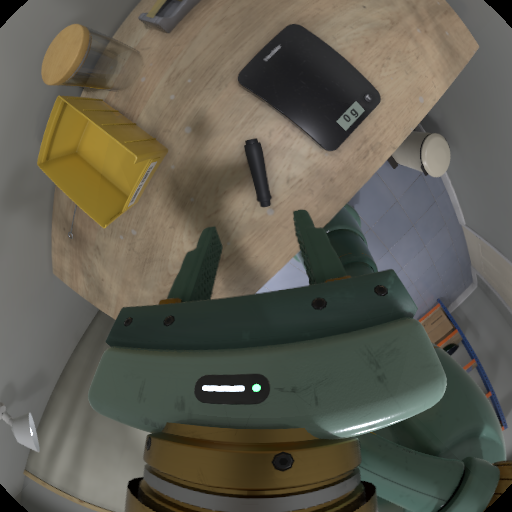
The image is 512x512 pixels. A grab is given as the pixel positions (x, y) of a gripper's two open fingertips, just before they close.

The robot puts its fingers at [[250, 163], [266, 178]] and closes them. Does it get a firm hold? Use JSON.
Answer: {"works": false, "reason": "too_narrow"}

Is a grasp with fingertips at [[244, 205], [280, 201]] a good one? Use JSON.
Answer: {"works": false, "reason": "off_balance"}

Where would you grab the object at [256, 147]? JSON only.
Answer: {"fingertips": [[246, 175], [272, 170]]}

